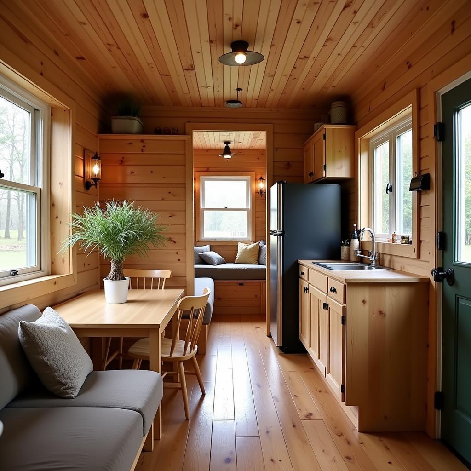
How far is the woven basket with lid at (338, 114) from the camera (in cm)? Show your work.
Endpoints: (338, 100), (338, 124)
Actual span ~ 23.5 cm
Span in the image = 124 - 100 = 24 px
Focal length ~ 370 px
Distance = focal length * actual span / span in the image = 370 * 23.5 / 24 = 362.3 cm
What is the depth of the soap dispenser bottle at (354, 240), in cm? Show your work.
Endpoints: (354, 223), (354, 261)
Actual span ~ 35.7 cm
Span in the image = 261 - 223 = 38 px
Distance = focal length * actual span / span in the image = 370 * 35.7 / 38 = 347.6 cm
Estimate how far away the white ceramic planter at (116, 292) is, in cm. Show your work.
Endpoints: (116, 280), (116, 304)
Actual span ~ 17.6 cm
Span in the image = 304 - 280 = 24 px
Distance = focal length * actual span / span in the image = 370 * 17.6 / 24 = 271.3 cm
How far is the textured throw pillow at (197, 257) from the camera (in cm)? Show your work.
Endpoints: (202, 245), (202, 264)
Actual span ~ 30.3 cm
Span in the image = 264 - 245 = 19 px
Distance = focal length * actual span / span in the image = 370 * 30.3 / 19 = 590.1 cm
